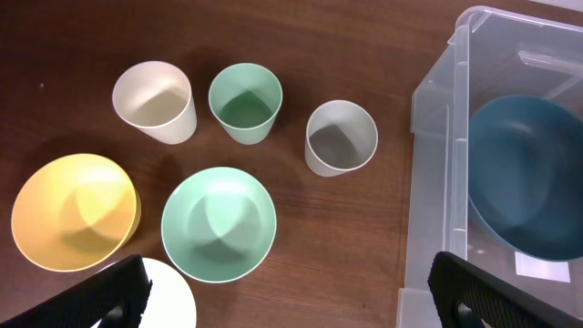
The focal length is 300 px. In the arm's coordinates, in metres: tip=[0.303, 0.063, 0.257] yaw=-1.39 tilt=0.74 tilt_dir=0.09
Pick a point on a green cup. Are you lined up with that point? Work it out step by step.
Green cup: at (219, 223)
Spot straight below the gripper: (272, 254)
Gap right in the image ≈ -0.064 m
Gap up in the image ≈ 0.035 m
Image right, in the arm's axes = (cos(yaw), sin(yaw)) = (cos(-1.39), sin(-1.39)) = (0.180, -0.984)
Image up, in the arm's axes = (-sin(yaw), cos(yaw)) = (0.984, 0.180)
Move = gap right × image right + gap up × image up = -0.064 × (0.180, -0.984) + 0.035 × (0.984, 0.180) = (0.023, 0.069) m
Target = tip + move = (0.303, 0.063) + (0.023, 0.069) = (0.326, 0.132) m
Length of the move = √(0.023² + 0.069²) = 0.073 m
Lined up (within 0.02 m)? 0.073 ≥ 0.02, so no
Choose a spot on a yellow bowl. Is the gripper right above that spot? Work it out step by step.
Yellow bowl: at (77, 206)
Spot straight below the gripper: (272, 254)
Gap right in the image ≈ -0.230 m
Gap up in the image ≈ 0.052 m
Image right, in the arm's axes = (cos(yaw), sin(yaw)) = (cos(-1.39), sin(-1.39)) = (0.180, -0.984)
Image up, in the arm's axes = (-sin(yaw), cos(yaw)) = (0.984, 0.180)
Move = gap right × image right + gap up × image up = -0.230 × (0.180, -0.984) + 0.052 × (0.984, 0.180) = (0.010, 0.236) m
Target = tip + move = (0.303, 0.063) + (0.010, 0.236) = (0.313, 0.299) m
Length of the move = √(0.010² + 0.236²) = 0.236 m
Lined up (within 0.02 m)? 0.236 ≥ 0.02, so no
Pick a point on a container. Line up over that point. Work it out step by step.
Container: at (513, 55)
Spot straight below the gripper: (272, 254)
Gap right in the image ≈ 0.273 m
Gap up in the image ≈ 0.224 m
Image right, in the arm's axes = (cos(yaw), sin(yaw)) = (cos(-1.39), sin(-1.39)) = (0.180, -0.984)
Image up, in the arm's axes = (-sin(yaw), cos(yaw)) = (0.984, 0.180)
Move = gap right × image right + gap up × image up = 0.273 × (0.180, -0.984) + 0.224 × (0.984, 0.180) = (0.270, -0.228) m
Target = tip + move = (0.303, 0.063) + (0.270, -0.228) = (0.573, -0.165) m
Length of the move = √(0.270² + (-0.228)²) = 0.353 m
Lined up before the move (within 0.02 m)? 0.353 ≥ 0.02, so no
